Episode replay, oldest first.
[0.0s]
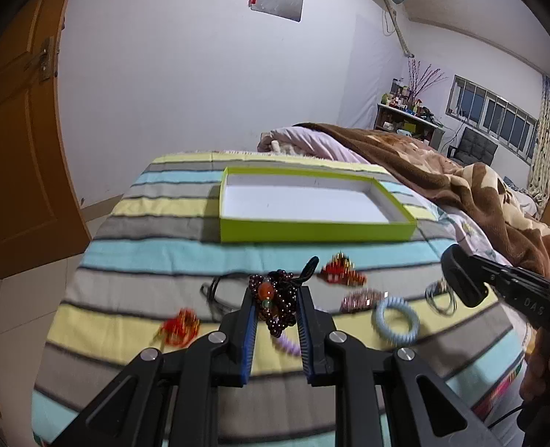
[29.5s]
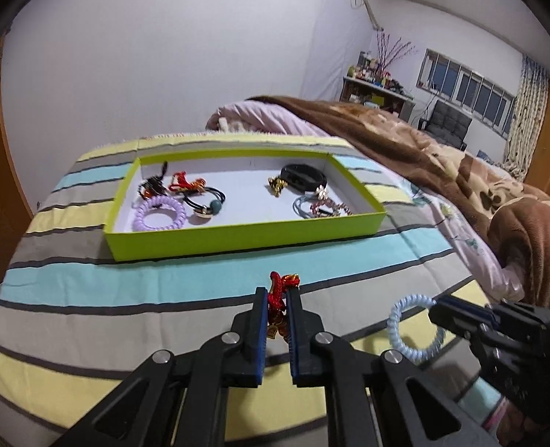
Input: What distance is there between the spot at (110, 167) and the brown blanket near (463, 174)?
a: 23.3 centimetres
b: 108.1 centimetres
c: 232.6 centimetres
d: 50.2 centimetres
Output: b
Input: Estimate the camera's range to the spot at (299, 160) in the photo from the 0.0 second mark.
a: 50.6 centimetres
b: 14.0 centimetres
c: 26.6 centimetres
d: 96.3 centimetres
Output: a
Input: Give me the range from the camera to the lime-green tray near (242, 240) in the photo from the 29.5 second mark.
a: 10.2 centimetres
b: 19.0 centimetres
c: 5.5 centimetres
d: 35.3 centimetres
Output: b
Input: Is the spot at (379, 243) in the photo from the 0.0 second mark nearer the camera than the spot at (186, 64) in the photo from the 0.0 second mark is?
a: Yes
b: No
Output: a
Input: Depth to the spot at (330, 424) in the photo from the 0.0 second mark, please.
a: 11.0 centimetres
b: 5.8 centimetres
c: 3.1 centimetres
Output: a
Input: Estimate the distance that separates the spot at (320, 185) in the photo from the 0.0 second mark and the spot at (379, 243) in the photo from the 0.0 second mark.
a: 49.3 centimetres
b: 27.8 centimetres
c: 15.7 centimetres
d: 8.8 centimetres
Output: c
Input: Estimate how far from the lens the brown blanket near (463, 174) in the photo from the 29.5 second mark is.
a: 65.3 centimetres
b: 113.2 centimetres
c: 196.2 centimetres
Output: a
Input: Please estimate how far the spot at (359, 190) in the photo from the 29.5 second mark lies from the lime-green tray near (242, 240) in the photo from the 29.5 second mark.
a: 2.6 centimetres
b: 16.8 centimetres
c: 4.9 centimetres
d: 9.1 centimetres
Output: b
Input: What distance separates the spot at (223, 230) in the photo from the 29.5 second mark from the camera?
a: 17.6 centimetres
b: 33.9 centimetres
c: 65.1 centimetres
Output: a
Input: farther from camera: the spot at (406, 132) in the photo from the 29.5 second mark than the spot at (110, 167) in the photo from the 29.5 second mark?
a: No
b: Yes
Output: b
